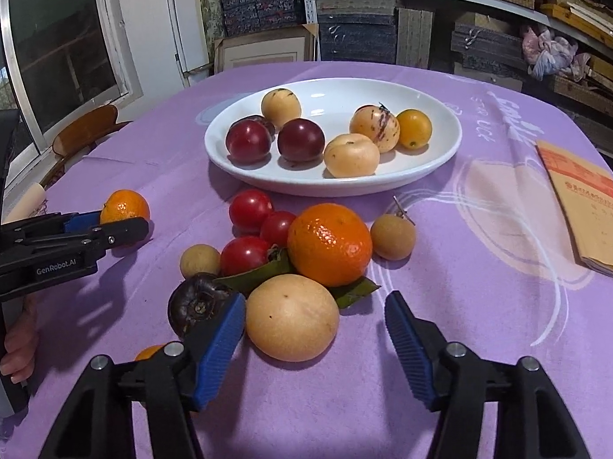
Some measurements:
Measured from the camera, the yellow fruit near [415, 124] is 216 mm away.
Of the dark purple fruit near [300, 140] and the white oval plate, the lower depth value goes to the dark purple fruit.
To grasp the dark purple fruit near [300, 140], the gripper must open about 41 mm.
